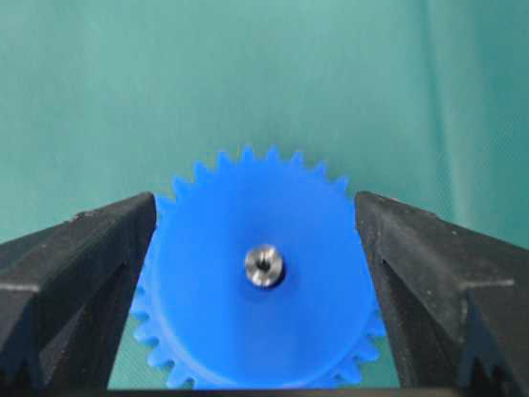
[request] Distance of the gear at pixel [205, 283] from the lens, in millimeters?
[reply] 192 mm
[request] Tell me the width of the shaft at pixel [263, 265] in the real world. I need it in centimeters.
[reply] 1.2 cm
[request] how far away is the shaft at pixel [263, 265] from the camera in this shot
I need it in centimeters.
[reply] 19.4 cm
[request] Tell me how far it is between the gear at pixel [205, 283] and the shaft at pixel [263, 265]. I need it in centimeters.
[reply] 1.9 cm
